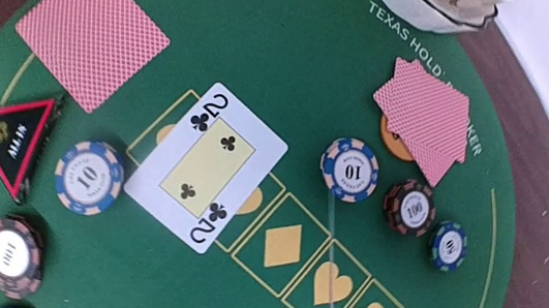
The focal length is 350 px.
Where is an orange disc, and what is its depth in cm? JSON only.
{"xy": [393, 142], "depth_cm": 25.4}
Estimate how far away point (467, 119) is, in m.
0.294
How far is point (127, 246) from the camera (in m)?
0.183
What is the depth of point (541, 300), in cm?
36.4
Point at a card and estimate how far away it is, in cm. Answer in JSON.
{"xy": [195, 181], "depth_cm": 20.0}
